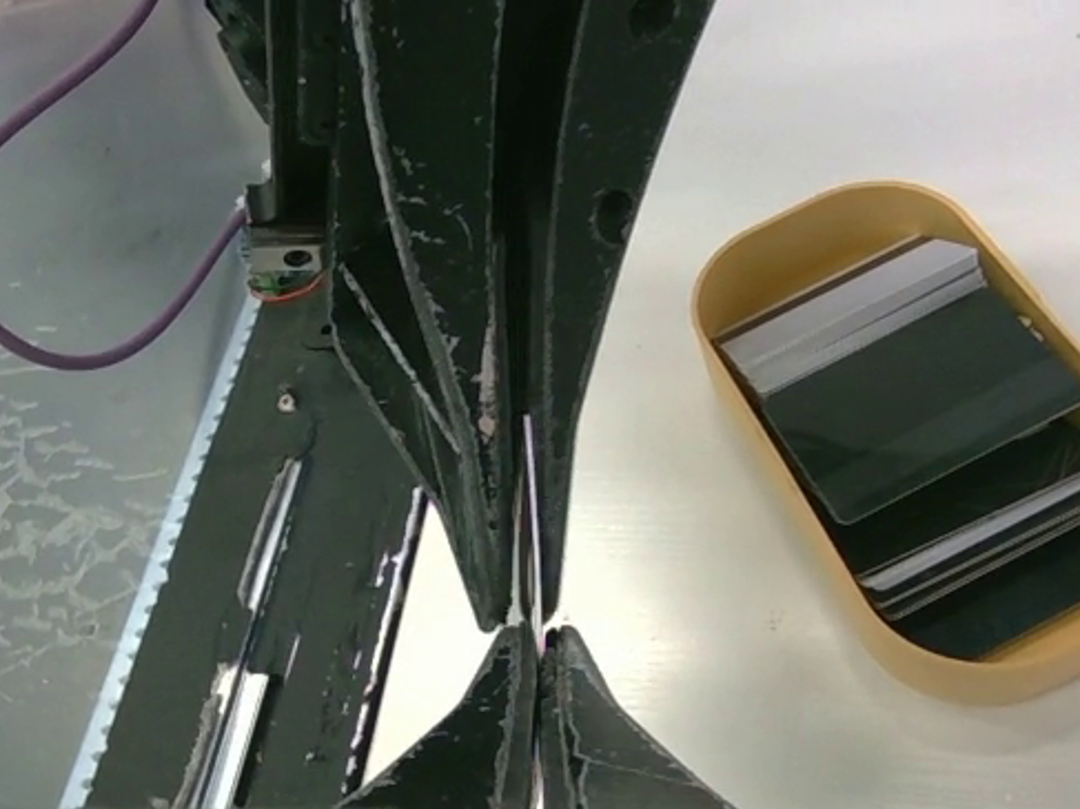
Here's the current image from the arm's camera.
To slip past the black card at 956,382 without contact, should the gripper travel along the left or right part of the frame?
left
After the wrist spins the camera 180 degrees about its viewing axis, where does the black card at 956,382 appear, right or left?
left
